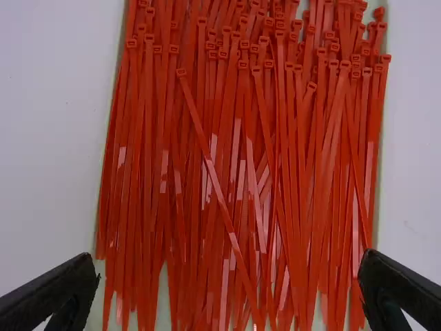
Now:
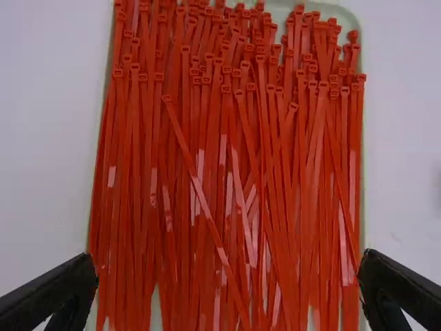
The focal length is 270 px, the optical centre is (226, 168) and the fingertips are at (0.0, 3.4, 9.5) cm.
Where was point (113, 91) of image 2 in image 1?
[126, 62]
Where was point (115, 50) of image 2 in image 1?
[129, 19]
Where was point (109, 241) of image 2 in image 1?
[119, 219]
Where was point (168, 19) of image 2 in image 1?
out of view
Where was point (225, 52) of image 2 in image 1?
[243, 26]
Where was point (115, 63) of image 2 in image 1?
[129, 33]
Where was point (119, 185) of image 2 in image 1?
[130, 165]
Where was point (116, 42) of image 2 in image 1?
[131, 11]
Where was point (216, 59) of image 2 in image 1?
[234, 33]
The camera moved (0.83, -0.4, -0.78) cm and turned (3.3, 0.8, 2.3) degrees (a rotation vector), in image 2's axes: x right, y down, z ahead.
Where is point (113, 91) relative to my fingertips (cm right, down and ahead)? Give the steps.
In image 1: (126, 62)
Lens distortion: small
Corrected for the turn = (126, 62) rotated by (-3.3, -0.8, -2.3) degrees = (120, 83)
Parallax in y = 83 − 91 = -8 px, too small to triangulate
Depth by eye ≈ 24.7 cm
Right of the camera = (x − centre x) × depth / focal length = (113 − 226) × 24.7 / 270 = -10.3 cm
Down from the camera = (y − centre y) × depth / focal length = (91 − 168) × 24.7 / 270 = -7.0 cm
From the fingertips = (right, down, depth) − fingertips = (-10.3, -7.0, 24.7) − (0.0, 3.4, 9.5) = (-10.3, -10.4, 15.2) cm
Is that point where the fingertips would close? no
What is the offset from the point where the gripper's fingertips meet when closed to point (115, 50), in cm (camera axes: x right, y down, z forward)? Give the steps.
In image 1: (129, 19)
Lens distortion: small
Corrected for the turn = (129, 19) rotated by (-3.3, -0.8, -2.3) degrees = (122, 42)
Parallax in y = 42 − 50 = -8 px, too small to triangulate
Depth by eye ≈ 25.1 cm
Right of the camera = (x − centre x) × depth / focal length = (115 − 226) × 25.1 / 270 = -10.3 cm
Down from the camera = (y − centre y) × depth / focal length = (50 − 168) × 25.1 / 270 = -11.0 cm
From the fingertips = (right, down, depth) − fingertips = (-10.3, -11.0, 25.1) − (0.0, 3.4, 9.5) = (-10.3, -14.4, 15.6) cm
Is that point where the fingertips would close? no
